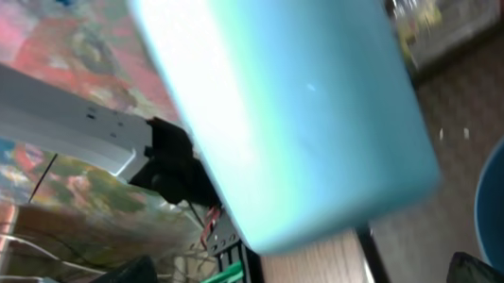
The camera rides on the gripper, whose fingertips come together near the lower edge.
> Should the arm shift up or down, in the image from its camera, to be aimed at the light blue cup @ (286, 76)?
Up from the camera's view.
